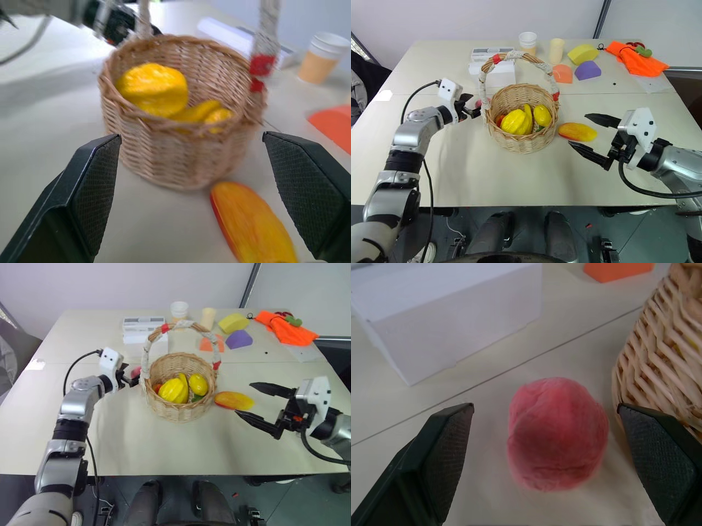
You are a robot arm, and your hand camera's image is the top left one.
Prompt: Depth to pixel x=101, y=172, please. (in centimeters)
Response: 7.5 cm.

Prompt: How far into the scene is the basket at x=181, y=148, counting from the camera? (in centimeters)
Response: 19.0 cm.

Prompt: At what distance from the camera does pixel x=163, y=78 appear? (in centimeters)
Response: 25.2 cm.

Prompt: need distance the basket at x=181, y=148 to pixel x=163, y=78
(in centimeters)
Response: 10.1 cm.

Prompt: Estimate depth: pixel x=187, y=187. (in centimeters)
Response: 22.8 cm.

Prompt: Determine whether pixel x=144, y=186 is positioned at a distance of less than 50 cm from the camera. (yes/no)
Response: Yes.

